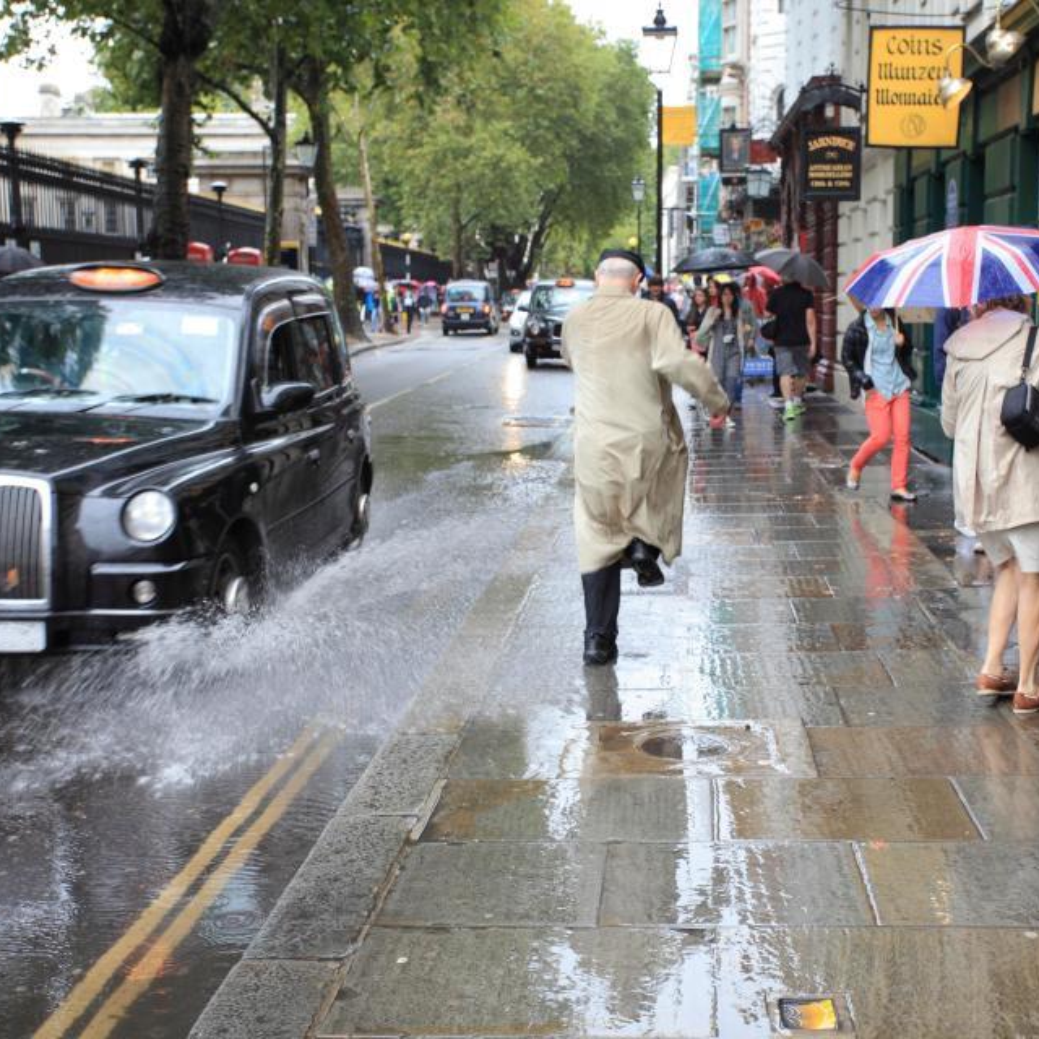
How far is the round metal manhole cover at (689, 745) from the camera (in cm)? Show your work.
Edge pixels: (638, 745), (728, 745)
Actual span ≈ 35.0 cm
Span in pixels = 728 - 638 = 90 px
Focal length ≈ 1540 px
Distance = focal length * actual span / span in pixels = 1540 * 35.0 / 90 = 598.9 cm
